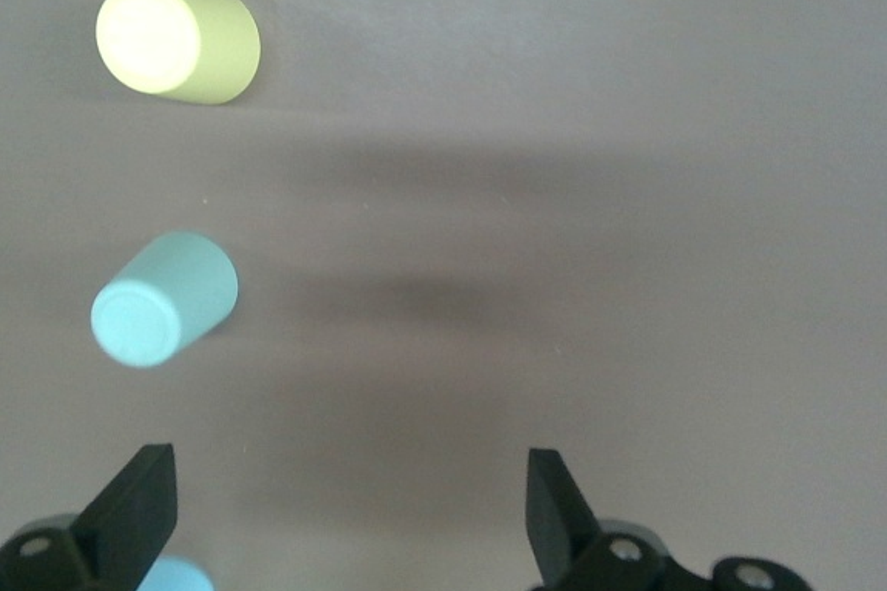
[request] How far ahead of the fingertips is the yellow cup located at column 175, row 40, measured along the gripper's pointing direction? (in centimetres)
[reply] About 16.7 centimetres, forward only.
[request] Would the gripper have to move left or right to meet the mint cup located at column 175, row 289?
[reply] Left, judging by the image.
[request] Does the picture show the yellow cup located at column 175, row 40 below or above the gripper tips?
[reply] The yellow cup located at column 175, row 40 appears above the gripper tips in the picture.
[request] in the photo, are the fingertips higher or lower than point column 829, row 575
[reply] In the photo, the fingertips appear higher than point column 829, row 575.
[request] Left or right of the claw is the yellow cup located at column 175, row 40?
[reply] From what I can see, left.
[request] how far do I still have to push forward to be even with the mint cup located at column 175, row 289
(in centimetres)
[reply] 20.2 centimetres more.
